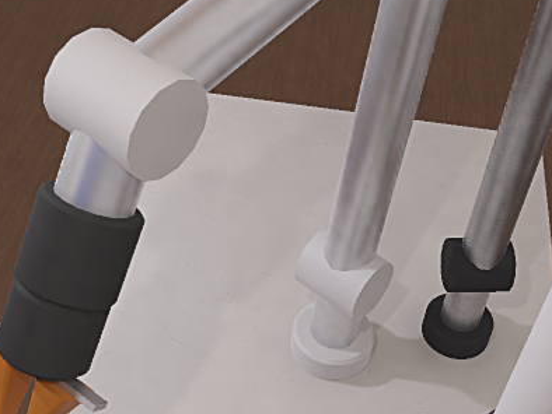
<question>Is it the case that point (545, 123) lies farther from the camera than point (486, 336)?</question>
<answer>No.</answer>
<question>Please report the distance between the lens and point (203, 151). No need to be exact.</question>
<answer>Approximately 1.37 meters.</answer>
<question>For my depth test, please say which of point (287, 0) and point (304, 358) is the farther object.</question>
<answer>Point (304, 358).</answer>
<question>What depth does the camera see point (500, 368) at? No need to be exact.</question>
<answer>Approximately 1.12 meters.</answer>
